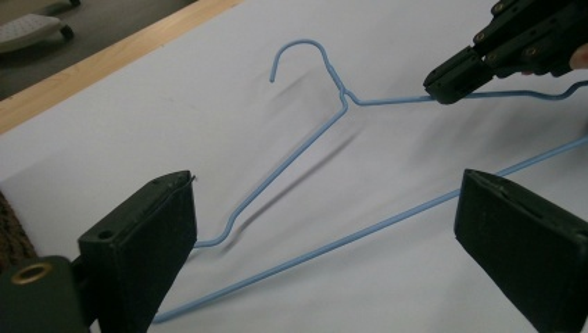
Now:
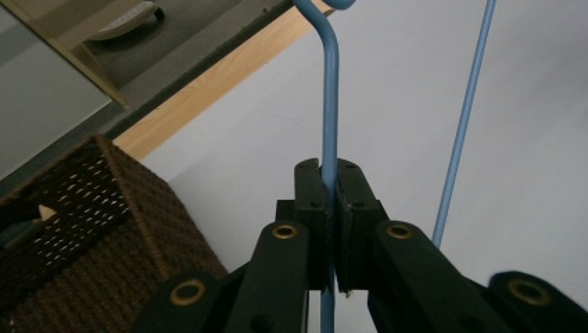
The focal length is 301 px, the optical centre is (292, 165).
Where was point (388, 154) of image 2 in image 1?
[301, 136]
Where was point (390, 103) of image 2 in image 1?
[302, 84]
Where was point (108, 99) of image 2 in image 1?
out of view
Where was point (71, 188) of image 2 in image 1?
out of view
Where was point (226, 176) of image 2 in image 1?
[91, 171]
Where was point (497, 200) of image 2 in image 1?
[423, 179]
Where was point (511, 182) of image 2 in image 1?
[435, 159]
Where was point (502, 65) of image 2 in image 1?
[414, 51]
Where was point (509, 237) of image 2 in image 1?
[440, 219]
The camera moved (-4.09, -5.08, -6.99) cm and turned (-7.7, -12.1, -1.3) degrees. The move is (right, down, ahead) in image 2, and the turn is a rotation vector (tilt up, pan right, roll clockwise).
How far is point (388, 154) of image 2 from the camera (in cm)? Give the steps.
Same point in image 1: (301, 136)
Lens distortion: small
Corrected for the turn = (301, 136) rotated by (7.7, 12.1, 1.3) degrees = (368, 94)
Shift in y = 94 − 154 = -60 px
Pixels from centre = 94 − 165 = -71 px
Depth = (focal length × move down − pixels from centre × move ahead) / shift = (301 × (-5.08) − (-71) × (-6.99)) / (-60) = (-1529.08 − 496.29) / (-60) = -2025.37 / (-60) = 33.8 cm
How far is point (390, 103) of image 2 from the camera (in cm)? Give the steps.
Same point in image 1: (302, 84)
Lens distortion: small
Corrected for the turn = (302, 84) rotated by (7.7, 12.1, 1.3) degrees = (372, 36)
Shift in y = 36 − 103 = -67 px
Pixels from centre = 36 − 165 = -129 px
Depth = (focal length × move down − pixels from centre × move ahead) / shift = (301 × (-5.08) − (-129) × (-6.99)) / (-67) = (-1529.08 − 901.71) / (-67) = -2430.79 / (-67) = 36.3 cm
